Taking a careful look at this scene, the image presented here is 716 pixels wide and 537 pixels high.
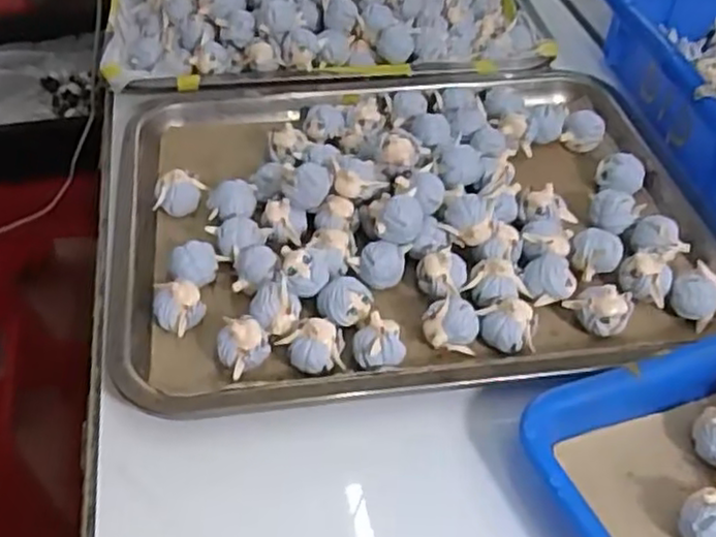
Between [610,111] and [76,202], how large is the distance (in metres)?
0.716

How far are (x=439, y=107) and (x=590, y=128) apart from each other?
98 millimetres

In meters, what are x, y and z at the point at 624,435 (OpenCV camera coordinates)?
(0.122, 0.077, 0.336)

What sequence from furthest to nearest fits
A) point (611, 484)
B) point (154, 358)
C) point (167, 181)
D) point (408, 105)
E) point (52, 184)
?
point (52, 184) → point (408, 105) → point (167, 181) → point (154, 358) → point (611, 484)

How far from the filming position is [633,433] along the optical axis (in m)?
0.338

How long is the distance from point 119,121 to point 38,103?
0.590 meters

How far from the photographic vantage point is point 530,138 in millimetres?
458

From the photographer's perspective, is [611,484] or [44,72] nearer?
[611,484]

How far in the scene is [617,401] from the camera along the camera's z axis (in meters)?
0.334

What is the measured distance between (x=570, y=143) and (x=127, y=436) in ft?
1.085

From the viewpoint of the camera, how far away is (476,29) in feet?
1.813

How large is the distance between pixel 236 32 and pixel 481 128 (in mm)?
194

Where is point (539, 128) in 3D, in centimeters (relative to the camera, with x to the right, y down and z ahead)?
(11.5, -8.9, 45.9)

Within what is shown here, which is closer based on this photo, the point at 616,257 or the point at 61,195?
the point at 616,257

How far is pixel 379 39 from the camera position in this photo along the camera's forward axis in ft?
1.713

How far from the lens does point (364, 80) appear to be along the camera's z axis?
0.510 meters

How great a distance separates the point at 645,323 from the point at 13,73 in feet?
3.298

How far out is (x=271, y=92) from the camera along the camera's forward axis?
502 mm

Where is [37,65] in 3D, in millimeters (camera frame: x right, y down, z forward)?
(-493, -313, 1056)

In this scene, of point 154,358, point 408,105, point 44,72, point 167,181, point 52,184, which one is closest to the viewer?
point 154,358

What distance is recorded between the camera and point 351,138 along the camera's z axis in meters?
0.448

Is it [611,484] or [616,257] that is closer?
[611,484]

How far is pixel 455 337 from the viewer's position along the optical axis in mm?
353
